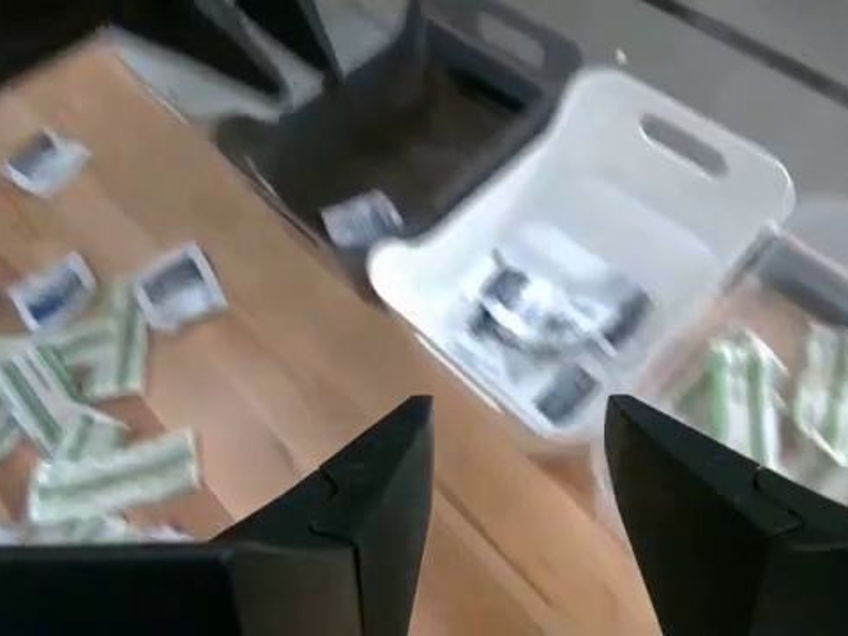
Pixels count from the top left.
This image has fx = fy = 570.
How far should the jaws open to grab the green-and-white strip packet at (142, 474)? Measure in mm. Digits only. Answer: 32
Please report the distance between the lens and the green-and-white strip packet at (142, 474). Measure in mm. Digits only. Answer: 315
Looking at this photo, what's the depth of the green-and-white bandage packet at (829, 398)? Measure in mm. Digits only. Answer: 305
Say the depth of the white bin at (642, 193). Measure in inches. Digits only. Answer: 14.6
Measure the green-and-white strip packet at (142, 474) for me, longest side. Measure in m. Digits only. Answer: 0.090
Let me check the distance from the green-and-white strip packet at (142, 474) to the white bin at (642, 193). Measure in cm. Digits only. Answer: 34.3
